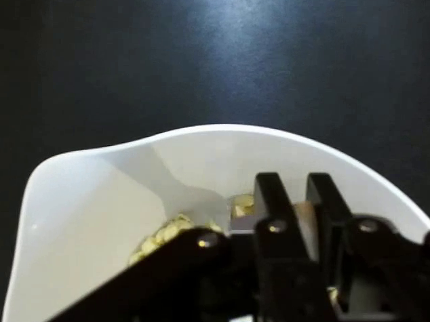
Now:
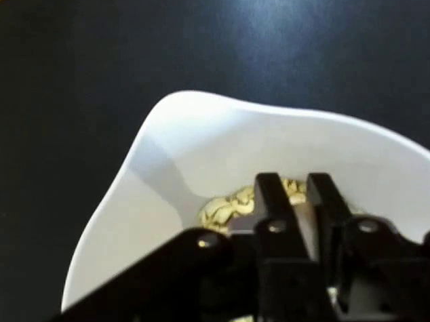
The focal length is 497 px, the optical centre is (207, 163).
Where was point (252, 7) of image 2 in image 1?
[222, 10]
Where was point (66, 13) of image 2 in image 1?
[36, 10]
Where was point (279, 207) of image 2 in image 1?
on the gripper
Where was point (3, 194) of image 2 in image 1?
out of view
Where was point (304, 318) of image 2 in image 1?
on the gripper
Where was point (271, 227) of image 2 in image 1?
on the gripper
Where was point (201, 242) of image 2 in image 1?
on the gripper
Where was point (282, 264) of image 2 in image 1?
on the gripper
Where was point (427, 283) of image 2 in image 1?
on the gripper
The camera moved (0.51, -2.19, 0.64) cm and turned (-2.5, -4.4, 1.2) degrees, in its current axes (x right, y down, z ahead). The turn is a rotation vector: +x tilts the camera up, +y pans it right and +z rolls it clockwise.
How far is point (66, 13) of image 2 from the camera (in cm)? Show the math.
Match in image 1: (36, 10)
Lens distortion: small
Corrected for the turn = (36, 10) rotated by (2.5, 4.4, -1.2) degrees = (72, -7)
Shift in y = -7 - 13 = -20 px
Pixels from centre = -7 - 163 = -170 px
Depth = (focal length * move down - pixels from centre * move ahead) / shift = (497 * (-2.19) - (-170) * 0.64) / (-20) = (-1088.43 - (-108.8)) / (-20) = -979.63 / (-20) = 49.0 cm
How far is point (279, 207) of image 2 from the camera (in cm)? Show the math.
Match in image 1: it moves with the camera, so can't triangulate
Depth by eye ≈ 14.1 cm
